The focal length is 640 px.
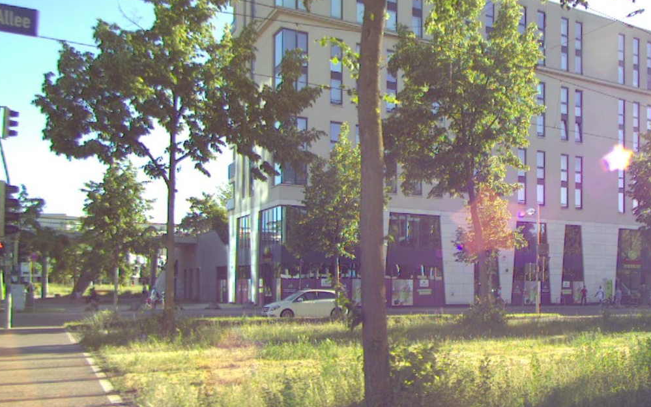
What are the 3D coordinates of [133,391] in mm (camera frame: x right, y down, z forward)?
(-2283, 2160, 7754)

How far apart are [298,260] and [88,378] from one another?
31.7m

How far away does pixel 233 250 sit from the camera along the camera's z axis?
53.5 m

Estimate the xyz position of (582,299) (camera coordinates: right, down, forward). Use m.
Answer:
(22.35, 7.91, 53.52)

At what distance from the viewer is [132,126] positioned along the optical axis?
687 inches

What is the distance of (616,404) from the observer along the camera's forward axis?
19.3 ft

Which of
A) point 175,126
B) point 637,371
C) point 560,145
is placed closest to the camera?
point 637,371

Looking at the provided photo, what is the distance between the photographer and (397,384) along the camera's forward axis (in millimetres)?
5947

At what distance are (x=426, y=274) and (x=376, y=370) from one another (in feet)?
143

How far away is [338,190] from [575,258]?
32.3m

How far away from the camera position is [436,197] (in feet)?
162

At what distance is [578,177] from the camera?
55.9m

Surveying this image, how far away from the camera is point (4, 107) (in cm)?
1949

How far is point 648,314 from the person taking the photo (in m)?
21.1

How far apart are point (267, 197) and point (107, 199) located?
20.1m

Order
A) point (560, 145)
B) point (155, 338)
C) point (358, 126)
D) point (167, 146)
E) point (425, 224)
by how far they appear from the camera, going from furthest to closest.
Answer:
point (425, 224) > point (560, 145) > point (167, 146) > point (155, 338) > point (358, 126)

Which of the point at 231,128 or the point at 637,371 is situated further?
the point at 231,128

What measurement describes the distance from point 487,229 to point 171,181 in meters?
22.5

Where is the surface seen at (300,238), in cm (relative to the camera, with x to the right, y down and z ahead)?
(-113, 163, 3077)

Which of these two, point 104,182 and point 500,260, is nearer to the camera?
point 104,182

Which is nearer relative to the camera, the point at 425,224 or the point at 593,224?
the point at 593,224

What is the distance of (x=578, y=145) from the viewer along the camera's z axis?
56.2 m

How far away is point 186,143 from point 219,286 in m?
42.1
